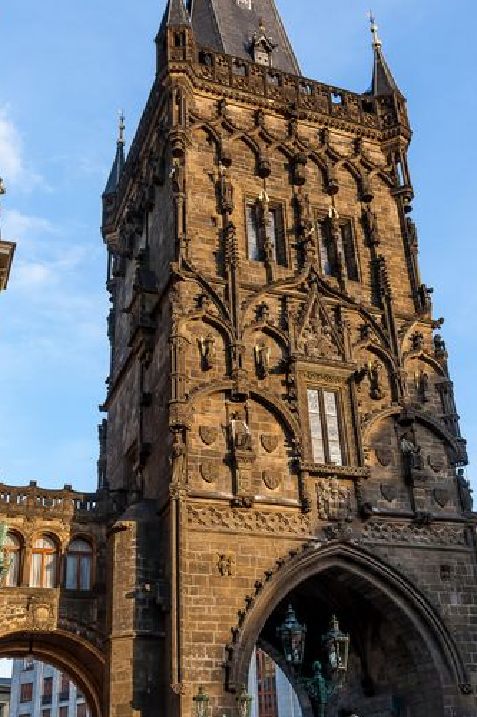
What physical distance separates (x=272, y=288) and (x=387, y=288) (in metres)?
4.29

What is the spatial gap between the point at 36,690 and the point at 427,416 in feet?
157

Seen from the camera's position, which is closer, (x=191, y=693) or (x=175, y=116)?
(x=191, y=693)

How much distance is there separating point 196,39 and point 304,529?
21.1m

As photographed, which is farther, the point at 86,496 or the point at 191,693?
the point at 86,496

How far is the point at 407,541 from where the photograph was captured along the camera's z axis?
2333 cm

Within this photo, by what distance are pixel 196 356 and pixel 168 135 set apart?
26.7 feet

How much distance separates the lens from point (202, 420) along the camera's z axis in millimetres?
22591

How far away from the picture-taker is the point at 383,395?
25413 mm

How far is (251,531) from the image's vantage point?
846 inches

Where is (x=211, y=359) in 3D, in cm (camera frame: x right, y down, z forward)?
(-77, 2, 2352)

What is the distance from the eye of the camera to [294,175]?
2873cm

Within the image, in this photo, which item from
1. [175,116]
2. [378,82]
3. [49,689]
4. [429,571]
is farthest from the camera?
[49,689]

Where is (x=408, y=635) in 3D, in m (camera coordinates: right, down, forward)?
(4.70, 7.64, 22.71)

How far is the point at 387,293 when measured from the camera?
27.4 metres

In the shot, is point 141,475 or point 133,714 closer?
point 133,714

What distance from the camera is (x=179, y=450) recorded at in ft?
70.6

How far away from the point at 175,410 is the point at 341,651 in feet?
30.3

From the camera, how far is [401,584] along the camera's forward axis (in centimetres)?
2253

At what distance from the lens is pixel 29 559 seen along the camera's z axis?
23117mm

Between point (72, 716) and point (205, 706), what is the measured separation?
44.5m

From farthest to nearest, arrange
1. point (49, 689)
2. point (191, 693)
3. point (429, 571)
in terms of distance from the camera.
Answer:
point (49, 689) > point (429, 571) > point (191, 693)

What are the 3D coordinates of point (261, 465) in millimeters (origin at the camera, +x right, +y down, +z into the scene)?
(628, 2924, 22670)
